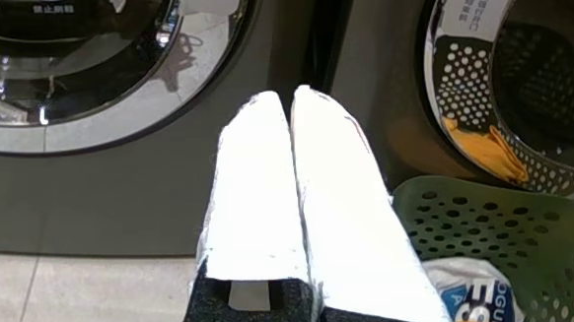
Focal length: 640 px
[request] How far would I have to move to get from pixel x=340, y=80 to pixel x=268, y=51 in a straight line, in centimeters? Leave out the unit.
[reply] 9.0
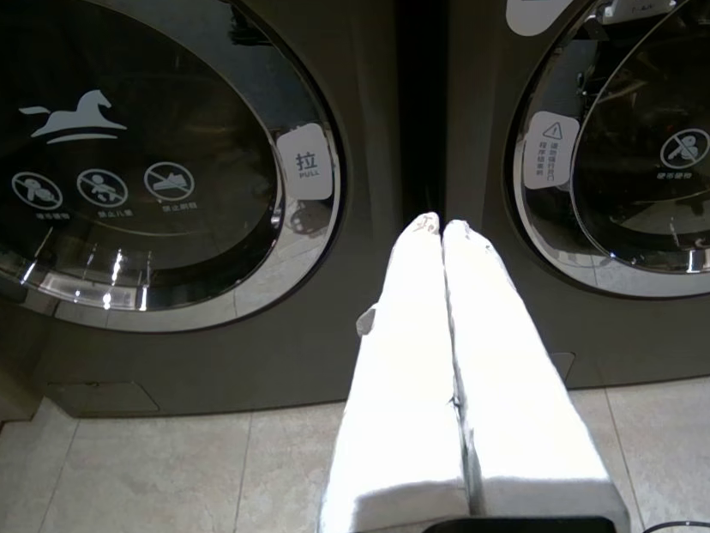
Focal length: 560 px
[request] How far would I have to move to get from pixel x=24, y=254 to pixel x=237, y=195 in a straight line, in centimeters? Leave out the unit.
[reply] 29.0
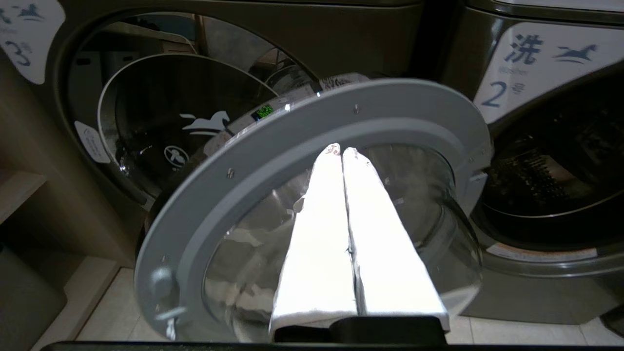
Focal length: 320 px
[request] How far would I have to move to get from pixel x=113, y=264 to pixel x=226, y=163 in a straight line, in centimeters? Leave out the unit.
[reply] 95.8
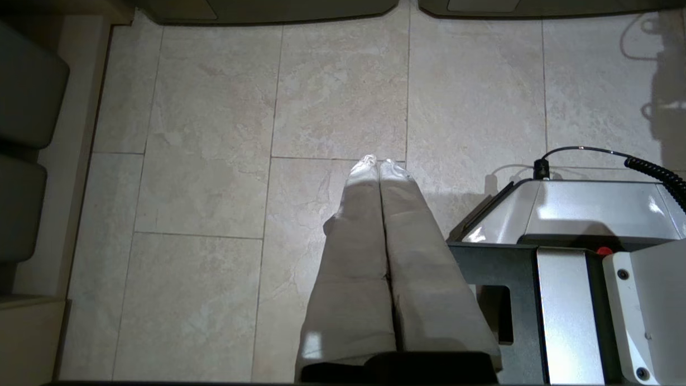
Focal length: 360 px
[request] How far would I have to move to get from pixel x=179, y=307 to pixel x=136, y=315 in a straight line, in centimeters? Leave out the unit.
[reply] 11.2
